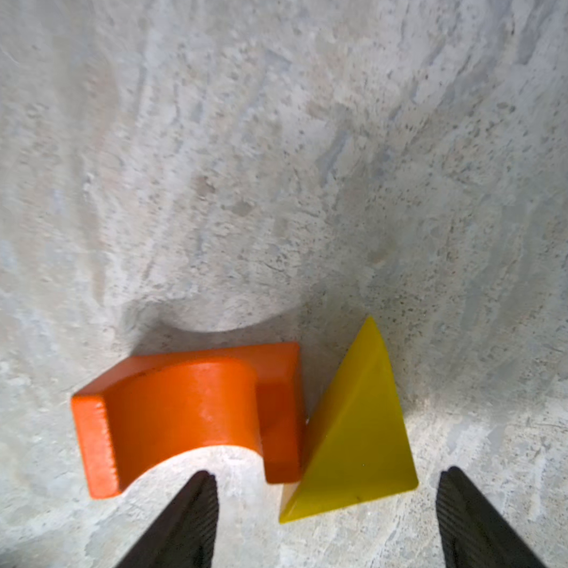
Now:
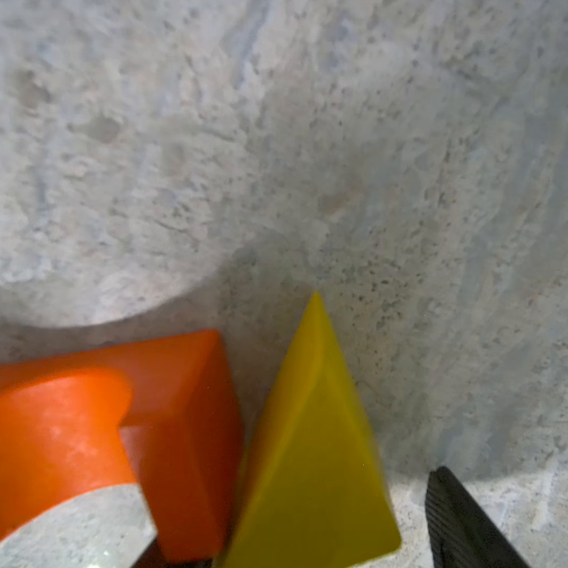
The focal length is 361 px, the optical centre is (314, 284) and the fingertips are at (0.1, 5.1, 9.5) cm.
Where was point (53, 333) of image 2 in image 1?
[190, 334]
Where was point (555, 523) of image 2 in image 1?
[548, 516]
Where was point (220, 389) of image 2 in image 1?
[299, 375]
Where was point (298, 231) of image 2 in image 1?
[354, 273]
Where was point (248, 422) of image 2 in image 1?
[310, 406]
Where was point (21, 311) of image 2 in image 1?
[173, 318]
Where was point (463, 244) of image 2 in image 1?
[464, 286]
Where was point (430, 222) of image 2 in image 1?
[441, 270]
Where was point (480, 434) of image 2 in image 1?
[482, 430]
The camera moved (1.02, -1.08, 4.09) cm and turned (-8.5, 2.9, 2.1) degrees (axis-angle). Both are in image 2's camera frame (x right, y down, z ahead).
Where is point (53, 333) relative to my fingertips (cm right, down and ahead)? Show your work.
In image 1: (190, 334)
Lens distortion: small
Corrected for the turn = (190, 334) rotated by (8.5, -2.9, -2.1) degrees = (172, 285)
Disparity in x = 172 - 53 = 119 px
Pixels from centre = 172 - 314 = -142 px
Depth = (focal length * move right - pixels from centre * move ahead) / disparity = (361 * 1.02 - (-142) * 4.09) / 119 = (368.22 - (-580.78)) / 119 = 949 / 119 = 8.0 cm
Right of the camera = (x - centre x) * depth / focal length = (53 - 314) * 8.0 / 361 = -5.8 cm
Down from the camera = (y - centre y) * depth / focal length = (333 - 284) * 8.0 / 361 = 1.1 cm
From the fingertips = (right, down, depth) - fingertips = (-5.8, 1.1, 8.0) - (0.1, 5.1, 9.5) = (-5.9, -4.0, -1.5) cm
Between the fingers? no
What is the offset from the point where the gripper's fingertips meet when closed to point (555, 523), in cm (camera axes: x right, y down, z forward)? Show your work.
In image 1: (548, 516)
Lens distortion: small
Corrected for the turn = (548, 516) rotated by (8.5, -2.9, -2.1) degrees = (513, 434)
Disparity in y = 434 - 523 = -89 px
Pixels from centre = 434 - 284 = 150 px
Depth = (focal length * move down - pixels from centre * move ahead) / disparity = (361 * (-1.08) - 150 * 4.09) / (-89) = (-389.88 - 613.5) / (-89) = -1003.38 / (-89) = 11.3 cm
Right of the camera ≈ 7.6 cm
Down from the camera ≈ 7.1 cm
From the fingertips = (right, down, depth) - fingertips = (7.6, 7.1, 11.3) - (0.1, 5.1, 9.5) = (7.5, 2.0, 1.8) cm
Between the fingers? no
